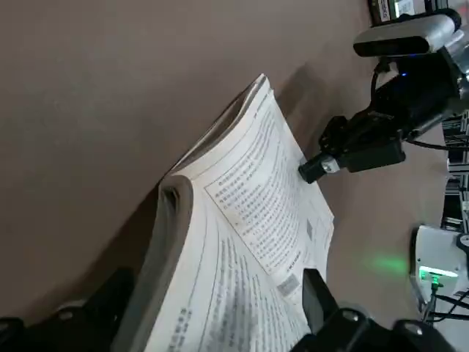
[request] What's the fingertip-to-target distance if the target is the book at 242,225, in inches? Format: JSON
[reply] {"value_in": 3}
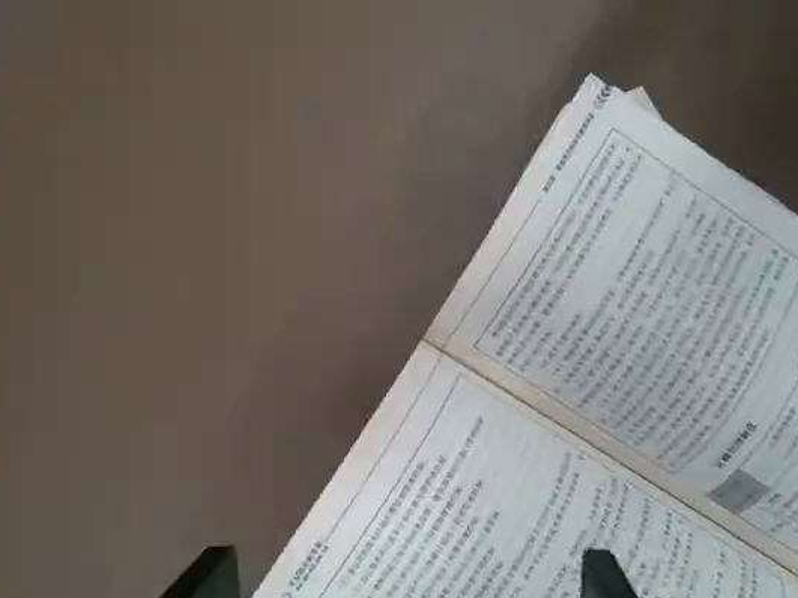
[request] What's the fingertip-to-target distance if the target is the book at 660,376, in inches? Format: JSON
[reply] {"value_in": 7}
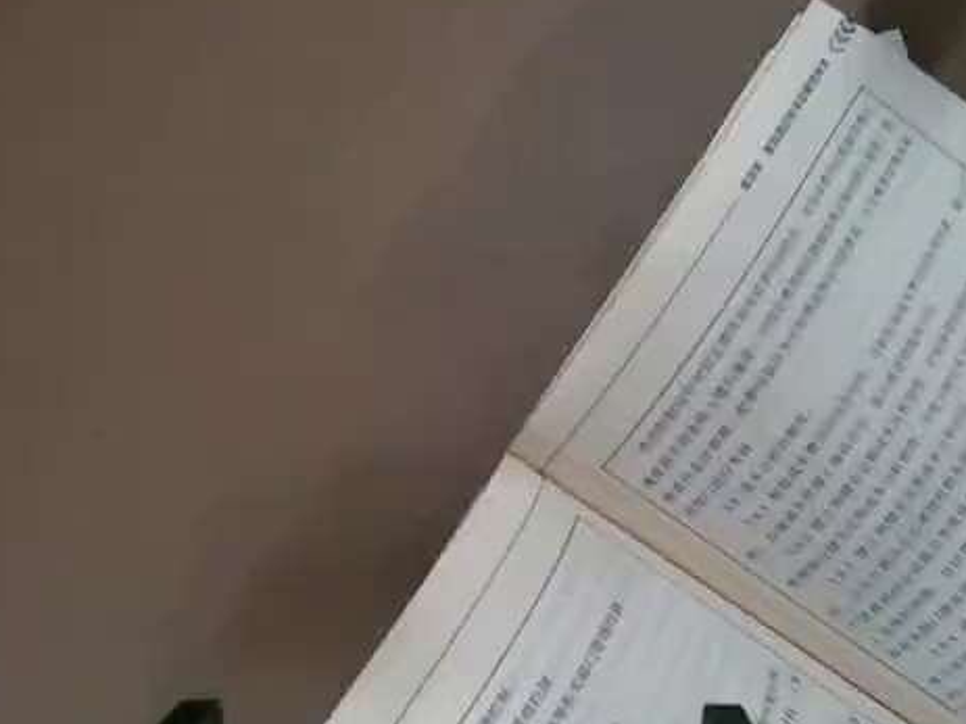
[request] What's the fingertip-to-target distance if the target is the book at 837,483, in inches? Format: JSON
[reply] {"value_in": 5}
